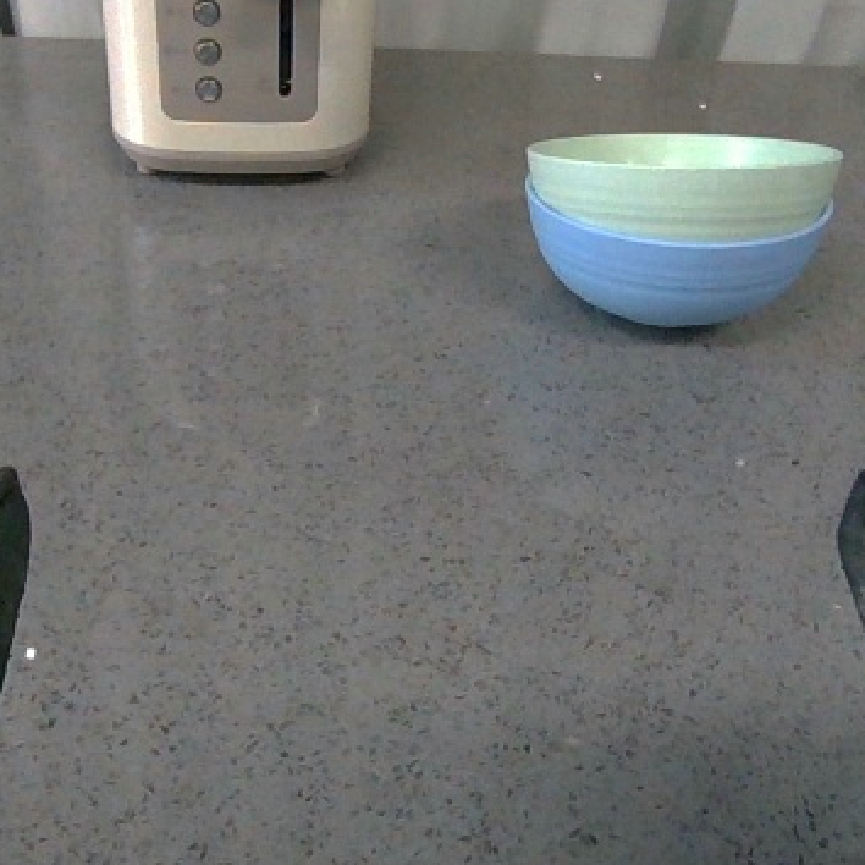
To be level with the green bowl at (646, 186), the gripper must still advance 0.286m.
The blue bowl at (641, 279) is located 0.332m from the end effector's fingertips.
For alignment with the green bowl at (646, 186), the direction of travel is right.
